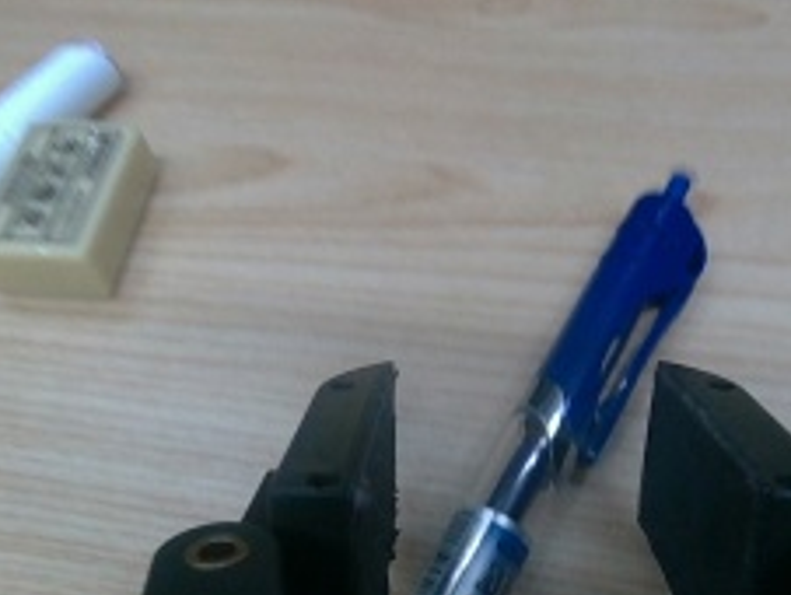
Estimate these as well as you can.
What is the Euclidean distance between the blue pen at (547, 439) and the eraser at (64, 208)? Measure in inches. Reply in plain English. About 3.6 inches, straight-line.
Give me a length estimate for the eraser. Measure in inches. Reply in plain English. 1.4 inches or so.
